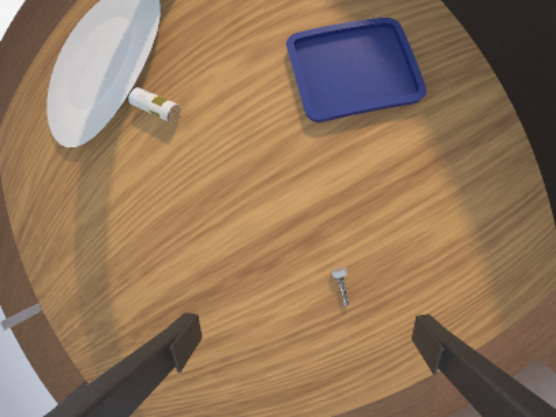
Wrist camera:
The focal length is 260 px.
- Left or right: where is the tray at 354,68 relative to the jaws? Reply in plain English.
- Right, judging by the image.
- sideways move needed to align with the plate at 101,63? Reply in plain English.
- About 29.0 cm left.
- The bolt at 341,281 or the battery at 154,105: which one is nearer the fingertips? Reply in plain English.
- closer: the bolt
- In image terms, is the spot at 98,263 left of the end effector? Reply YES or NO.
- YES.
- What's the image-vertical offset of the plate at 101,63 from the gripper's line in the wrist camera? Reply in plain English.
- Moving 25.4 cm up aligns it.
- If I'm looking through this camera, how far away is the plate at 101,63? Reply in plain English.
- Depth: 22.5 cm.
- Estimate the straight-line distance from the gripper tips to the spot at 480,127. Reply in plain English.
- roughly 25.1 cm
